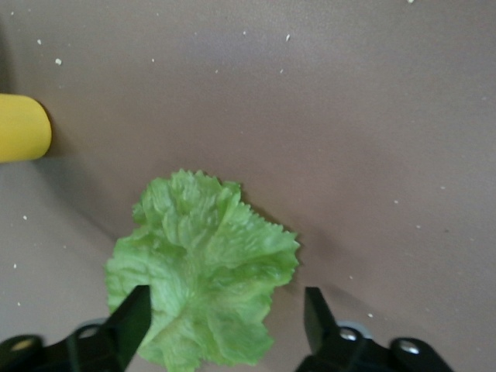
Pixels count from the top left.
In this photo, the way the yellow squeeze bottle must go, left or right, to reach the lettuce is right.
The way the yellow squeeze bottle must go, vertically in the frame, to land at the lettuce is down.
